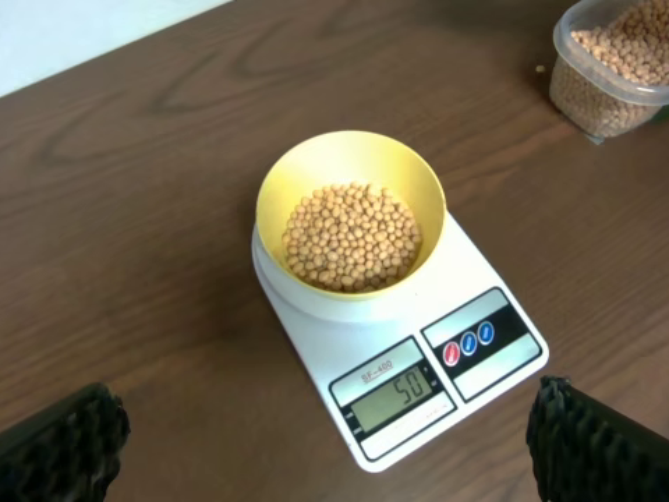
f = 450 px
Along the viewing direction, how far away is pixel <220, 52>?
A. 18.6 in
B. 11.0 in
A
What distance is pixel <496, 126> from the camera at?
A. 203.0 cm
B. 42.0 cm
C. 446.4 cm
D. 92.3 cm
B
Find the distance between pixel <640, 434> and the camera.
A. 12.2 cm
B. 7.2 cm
B
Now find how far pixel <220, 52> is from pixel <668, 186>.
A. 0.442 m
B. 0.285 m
A
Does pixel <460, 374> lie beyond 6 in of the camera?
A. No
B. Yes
B
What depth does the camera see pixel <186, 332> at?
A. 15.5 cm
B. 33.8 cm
B
